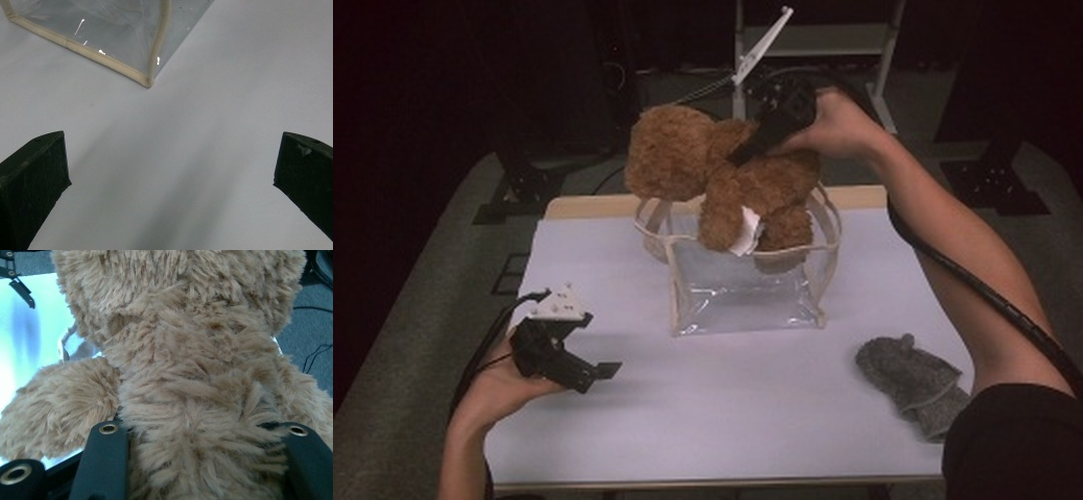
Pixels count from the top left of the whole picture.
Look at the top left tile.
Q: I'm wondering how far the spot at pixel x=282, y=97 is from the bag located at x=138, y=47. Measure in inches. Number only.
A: 6.6
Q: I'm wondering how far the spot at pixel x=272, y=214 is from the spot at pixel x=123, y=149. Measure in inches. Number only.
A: 5.5
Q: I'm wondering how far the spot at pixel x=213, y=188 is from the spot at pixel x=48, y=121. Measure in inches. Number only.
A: 6.7
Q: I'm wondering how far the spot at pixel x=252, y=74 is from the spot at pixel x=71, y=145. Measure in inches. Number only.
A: 8.1
